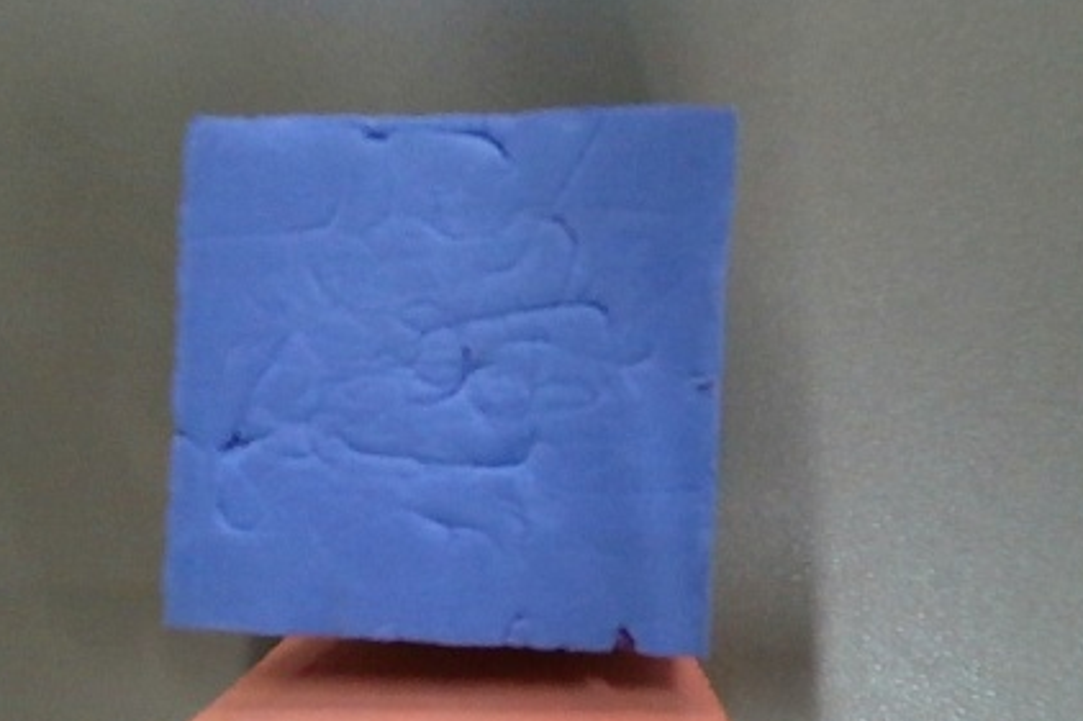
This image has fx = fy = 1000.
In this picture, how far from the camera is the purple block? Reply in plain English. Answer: The purple block is at a depth of 4.2 in.
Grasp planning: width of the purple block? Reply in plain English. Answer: In reality, the purple block is 2.3 in wide.
